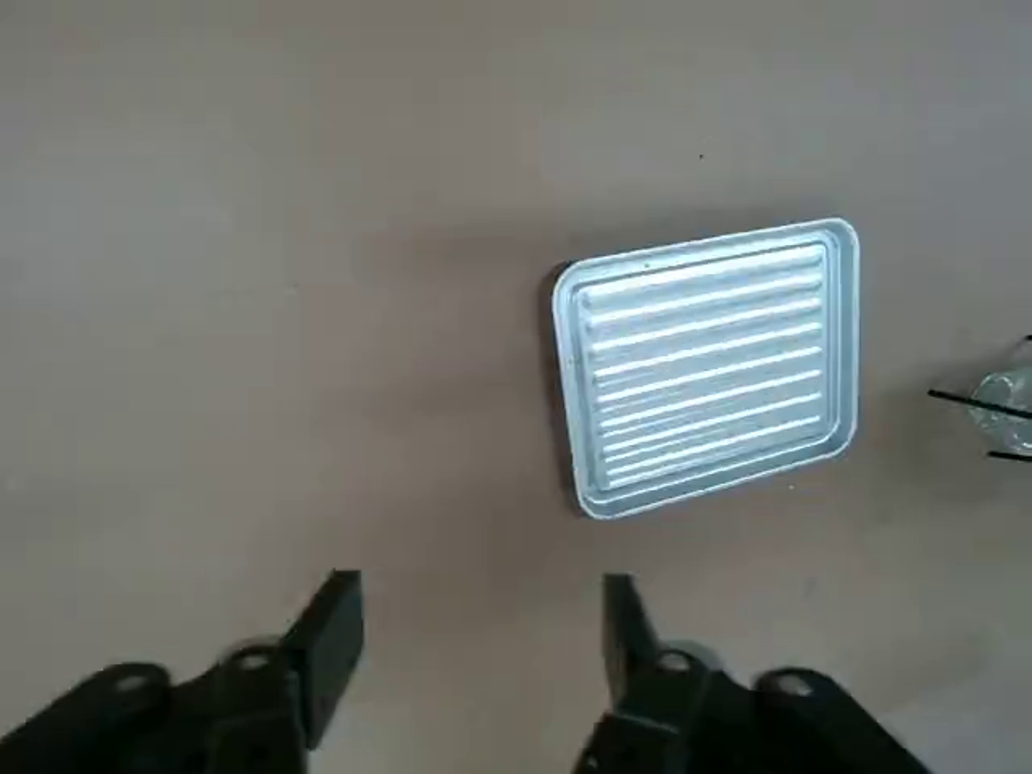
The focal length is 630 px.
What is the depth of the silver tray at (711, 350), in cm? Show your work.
Actual size ≈ 19.7 cm
Opposite edges: (696, 242), (736, 482)
Size in the image = √((736 - 696)² + (482 - 242)²) = 243 px
Distance from the camera = focal length · actual size / size in the image = 630 · 19.7 / 243 = 51.1 cm
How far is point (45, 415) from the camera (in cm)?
37.2
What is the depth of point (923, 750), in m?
0.683
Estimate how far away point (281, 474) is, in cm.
41.9
